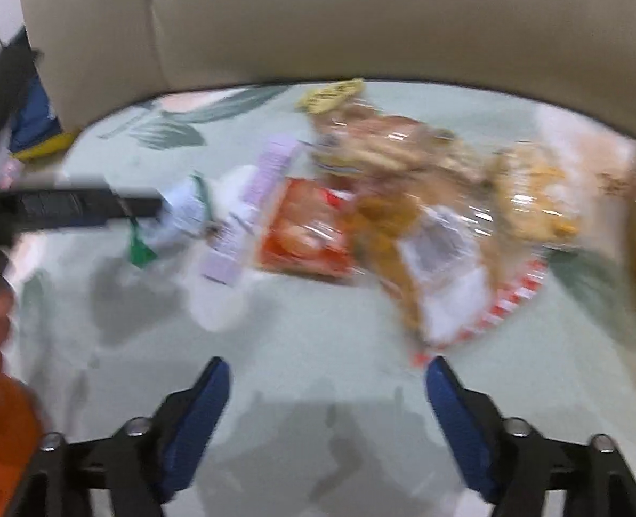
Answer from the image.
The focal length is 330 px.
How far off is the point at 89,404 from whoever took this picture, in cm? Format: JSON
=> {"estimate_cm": 19.0}
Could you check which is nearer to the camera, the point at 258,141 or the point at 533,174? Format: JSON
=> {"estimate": "point at 533,174"}
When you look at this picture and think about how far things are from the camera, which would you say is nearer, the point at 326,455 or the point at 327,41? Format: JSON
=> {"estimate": "point at 326,455"}
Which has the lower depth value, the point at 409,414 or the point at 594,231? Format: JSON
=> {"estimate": "point at 409,414"}
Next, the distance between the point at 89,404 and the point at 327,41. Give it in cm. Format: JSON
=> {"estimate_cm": 37.3}
